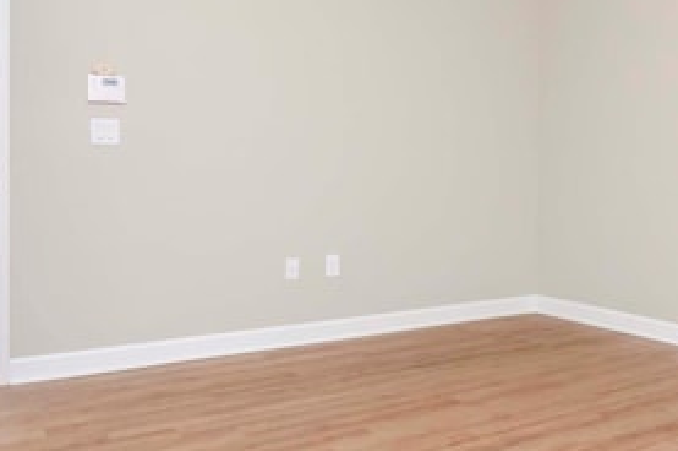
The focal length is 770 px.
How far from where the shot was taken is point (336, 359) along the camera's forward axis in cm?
416

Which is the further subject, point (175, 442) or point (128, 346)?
point (128, 346)

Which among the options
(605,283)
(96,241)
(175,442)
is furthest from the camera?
(605,283)

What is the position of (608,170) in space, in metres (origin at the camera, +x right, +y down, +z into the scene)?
(1.71, -0.35, 4.67)

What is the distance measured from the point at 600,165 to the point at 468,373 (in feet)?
5.76

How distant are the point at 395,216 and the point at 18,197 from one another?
2061 millimetres

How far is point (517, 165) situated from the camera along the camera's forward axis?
17.0ft

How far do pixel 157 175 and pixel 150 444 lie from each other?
4.96 ft

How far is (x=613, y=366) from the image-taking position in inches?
152

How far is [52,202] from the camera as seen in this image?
384 centimetres

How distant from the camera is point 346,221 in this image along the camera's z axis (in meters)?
4.59

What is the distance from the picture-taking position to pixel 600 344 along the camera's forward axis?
4.32 meters

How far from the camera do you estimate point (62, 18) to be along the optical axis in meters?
3.78

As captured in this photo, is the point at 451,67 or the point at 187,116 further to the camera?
the point at 451,67

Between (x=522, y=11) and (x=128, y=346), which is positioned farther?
(x=522, y=11)

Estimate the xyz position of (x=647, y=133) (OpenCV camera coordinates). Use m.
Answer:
(1.85, -0.55, 4.39)

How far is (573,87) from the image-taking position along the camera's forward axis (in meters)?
4.91

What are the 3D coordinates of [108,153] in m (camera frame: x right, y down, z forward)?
(-1.10, -0.37, 3.93)

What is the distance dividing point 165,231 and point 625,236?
2.67 meters

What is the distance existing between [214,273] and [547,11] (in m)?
2.85

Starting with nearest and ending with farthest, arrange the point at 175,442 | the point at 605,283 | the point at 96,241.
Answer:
the point at 175,442, the point at 96,241, the point at 605,283

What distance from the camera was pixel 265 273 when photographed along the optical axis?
4.36m

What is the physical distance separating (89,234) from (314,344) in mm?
1352
